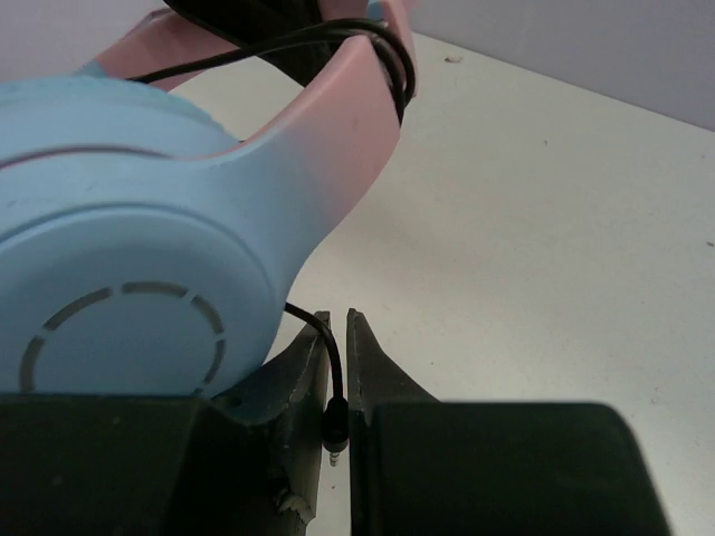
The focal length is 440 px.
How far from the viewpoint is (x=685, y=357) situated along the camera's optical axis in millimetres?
317

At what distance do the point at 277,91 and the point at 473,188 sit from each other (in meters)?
0.344

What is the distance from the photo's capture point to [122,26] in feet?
2.049

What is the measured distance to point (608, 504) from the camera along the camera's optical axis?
30 mm

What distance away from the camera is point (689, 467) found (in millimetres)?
264

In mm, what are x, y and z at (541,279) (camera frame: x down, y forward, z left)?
(4, 374, -157)

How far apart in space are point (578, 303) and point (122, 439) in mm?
378

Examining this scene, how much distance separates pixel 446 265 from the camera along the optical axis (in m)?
0.389

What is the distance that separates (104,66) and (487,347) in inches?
11.55

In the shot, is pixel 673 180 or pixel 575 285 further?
pixel 673 180

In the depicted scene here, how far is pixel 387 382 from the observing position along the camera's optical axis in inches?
3.47

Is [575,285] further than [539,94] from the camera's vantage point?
No

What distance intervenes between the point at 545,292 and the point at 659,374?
0.099m

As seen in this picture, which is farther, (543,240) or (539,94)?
(539,94)

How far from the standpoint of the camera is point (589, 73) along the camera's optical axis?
1.991 ft

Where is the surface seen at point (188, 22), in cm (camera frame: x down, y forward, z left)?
(-11.7, 20.0, 7.8)

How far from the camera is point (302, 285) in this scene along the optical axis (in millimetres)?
376
